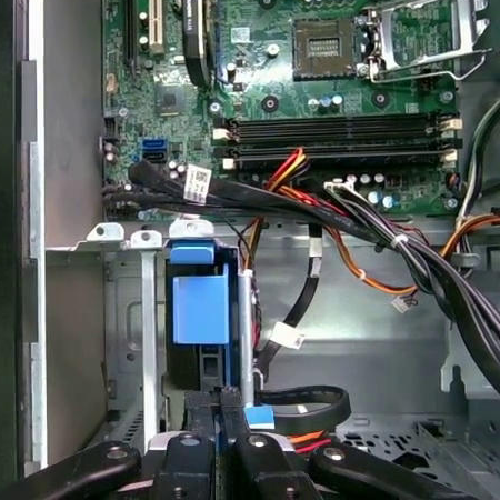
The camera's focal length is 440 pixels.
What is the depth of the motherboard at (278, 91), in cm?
30.2
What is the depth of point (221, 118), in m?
0.296
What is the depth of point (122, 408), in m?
0.322
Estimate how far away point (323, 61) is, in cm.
30.3
